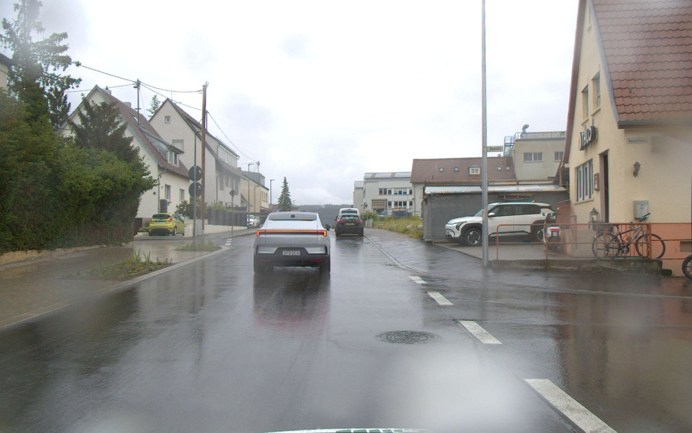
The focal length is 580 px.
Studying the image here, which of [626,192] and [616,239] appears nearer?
[616,239]

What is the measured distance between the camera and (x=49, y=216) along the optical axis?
1725 centimetres

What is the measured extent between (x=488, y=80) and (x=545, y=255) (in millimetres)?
4697

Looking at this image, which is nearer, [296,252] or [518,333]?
[518,333]

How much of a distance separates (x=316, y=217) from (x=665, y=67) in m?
11.0

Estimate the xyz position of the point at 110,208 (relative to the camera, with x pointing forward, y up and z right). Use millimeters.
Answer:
(22567, 180, -9352)

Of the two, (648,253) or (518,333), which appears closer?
(518,333)

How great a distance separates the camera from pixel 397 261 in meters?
17.8

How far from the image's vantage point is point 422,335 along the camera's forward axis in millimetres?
7225

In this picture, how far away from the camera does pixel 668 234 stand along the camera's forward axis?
15.7m

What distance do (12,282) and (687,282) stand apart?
18.3 metres

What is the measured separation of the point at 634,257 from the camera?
14602mm

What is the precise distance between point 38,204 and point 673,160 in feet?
57.8

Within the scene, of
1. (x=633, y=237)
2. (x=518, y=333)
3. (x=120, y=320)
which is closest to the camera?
(x=518, y=333)

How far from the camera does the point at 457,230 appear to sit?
72.6 ft

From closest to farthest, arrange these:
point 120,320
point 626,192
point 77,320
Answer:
point 626,192 → point 77,320 → point 120,320

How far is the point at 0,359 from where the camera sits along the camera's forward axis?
13.8 m

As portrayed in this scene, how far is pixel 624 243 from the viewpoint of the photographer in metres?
14.9

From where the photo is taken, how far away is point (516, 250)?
17.5m

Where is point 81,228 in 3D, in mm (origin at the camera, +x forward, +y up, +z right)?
(20100, -516, -9330)

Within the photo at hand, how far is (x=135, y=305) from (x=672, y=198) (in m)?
19.2

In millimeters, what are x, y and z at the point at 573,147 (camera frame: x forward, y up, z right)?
(23325, 2507, 8916)

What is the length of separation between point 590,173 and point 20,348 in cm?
1868
